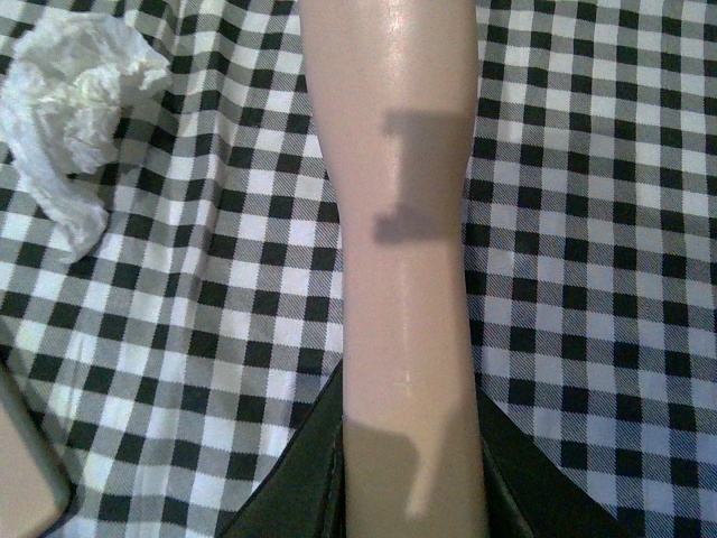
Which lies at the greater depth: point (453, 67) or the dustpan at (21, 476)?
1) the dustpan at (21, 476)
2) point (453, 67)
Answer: 1) the dustpan at (21, 476)
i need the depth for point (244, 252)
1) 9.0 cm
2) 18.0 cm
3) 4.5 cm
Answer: 2) 18.0 cm
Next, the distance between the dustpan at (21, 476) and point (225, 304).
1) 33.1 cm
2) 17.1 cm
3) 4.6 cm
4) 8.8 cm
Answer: 4) 8.8 cm
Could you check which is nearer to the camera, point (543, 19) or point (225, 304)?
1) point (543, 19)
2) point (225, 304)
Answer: 2) point (225, 304)
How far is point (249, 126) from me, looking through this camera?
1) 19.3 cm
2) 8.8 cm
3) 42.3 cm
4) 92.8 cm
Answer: 1) 19.3 cm
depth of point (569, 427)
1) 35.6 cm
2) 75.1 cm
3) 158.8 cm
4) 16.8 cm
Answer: 4) 16.8 cm
